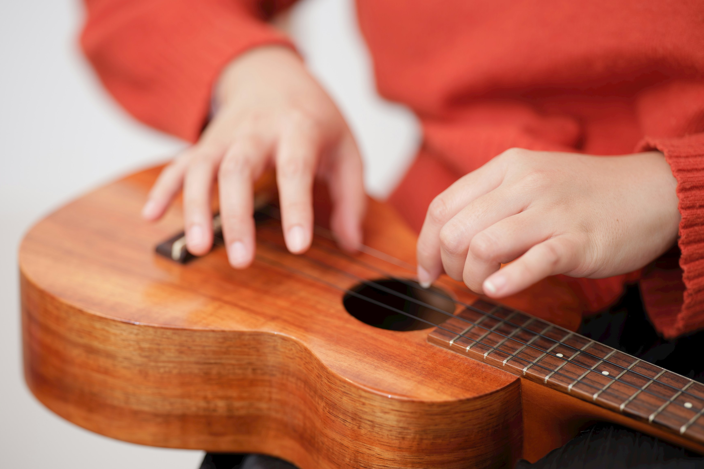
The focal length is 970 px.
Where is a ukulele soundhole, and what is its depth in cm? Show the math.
Position in the image: (397, 304)
Edges: (343, 300), (453, 309)
Size in pixels = sqrt((453 - 343)^2 + (309 - 300)^2) = 110 px
Real size ≈ 5.4 cm
Distance from the camera = focal length * real size / size in pixels = 970 * 5.4 / 110 = 47.6 cm
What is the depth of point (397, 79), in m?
0.548
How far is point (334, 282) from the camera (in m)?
0.468
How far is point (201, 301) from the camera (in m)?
0.448
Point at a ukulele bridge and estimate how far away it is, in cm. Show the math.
Position in the image: (179, 239)
Edges: (159, 254), (270, 206)
Size in pixels = sqrt((270 - 159)^2 + (254 - 206)^2) = 121 px
Real size ≈ 6.0 cm
Distance from the camera = focal length * real size / size in pixels = 970 * 6.0 / 121 = 48.1 cm
